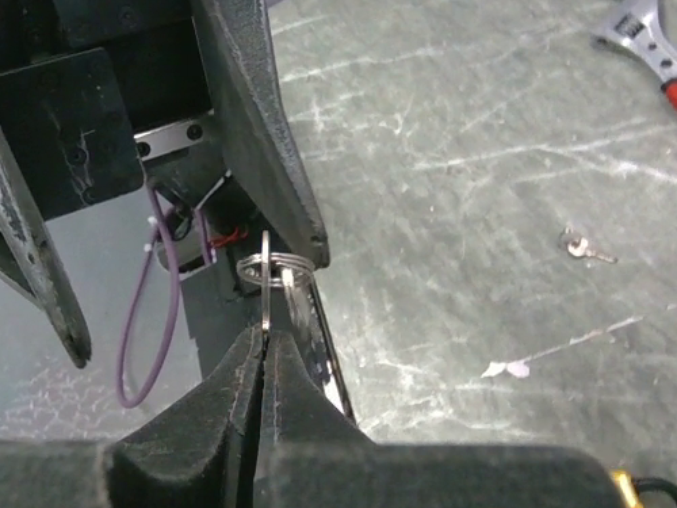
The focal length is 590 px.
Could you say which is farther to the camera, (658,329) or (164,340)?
(164,340)

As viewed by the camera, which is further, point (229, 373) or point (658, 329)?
point (658, 329)

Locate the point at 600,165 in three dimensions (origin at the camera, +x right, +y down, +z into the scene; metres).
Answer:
(0.204, -0.069, 0.479)

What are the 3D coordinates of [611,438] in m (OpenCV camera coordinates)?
(0.178, 0.121, 0.396)

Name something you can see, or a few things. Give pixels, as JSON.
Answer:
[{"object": "key", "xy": [263, 294]}]

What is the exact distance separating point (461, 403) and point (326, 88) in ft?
1.156

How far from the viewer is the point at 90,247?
2.115 ft

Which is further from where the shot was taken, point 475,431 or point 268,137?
point 475,431

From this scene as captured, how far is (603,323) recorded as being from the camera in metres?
0.429

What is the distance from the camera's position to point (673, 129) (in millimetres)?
471

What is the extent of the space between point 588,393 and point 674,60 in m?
0.274

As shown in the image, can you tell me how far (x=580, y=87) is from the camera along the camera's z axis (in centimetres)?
51.5

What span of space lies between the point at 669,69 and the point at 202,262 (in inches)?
17.08

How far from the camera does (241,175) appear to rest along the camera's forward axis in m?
0.189

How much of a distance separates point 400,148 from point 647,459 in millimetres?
317

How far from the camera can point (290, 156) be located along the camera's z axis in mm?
154

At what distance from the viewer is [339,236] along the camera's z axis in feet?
1.766

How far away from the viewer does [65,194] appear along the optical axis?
18.8cm
